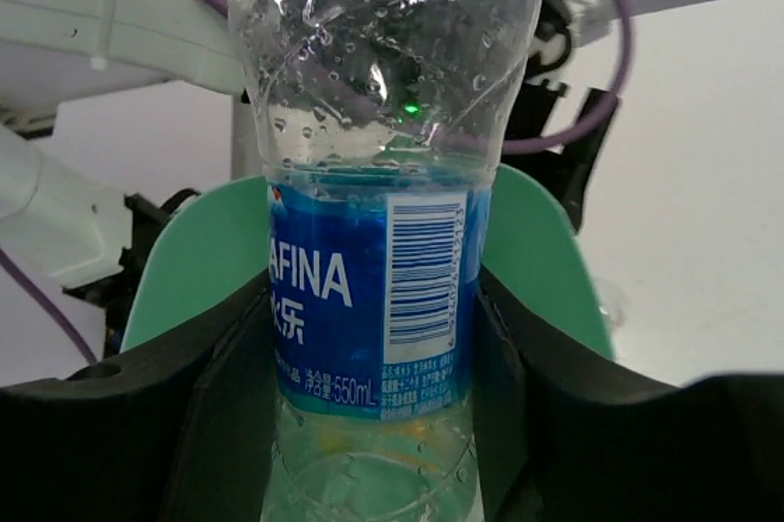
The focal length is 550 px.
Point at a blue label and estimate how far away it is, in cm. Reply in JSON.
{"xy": [373, 276], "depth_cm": 9.6}
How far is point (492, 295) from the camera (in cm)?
11.3
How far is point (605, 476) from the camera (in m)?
0.049
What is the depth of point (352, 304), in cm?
9.8
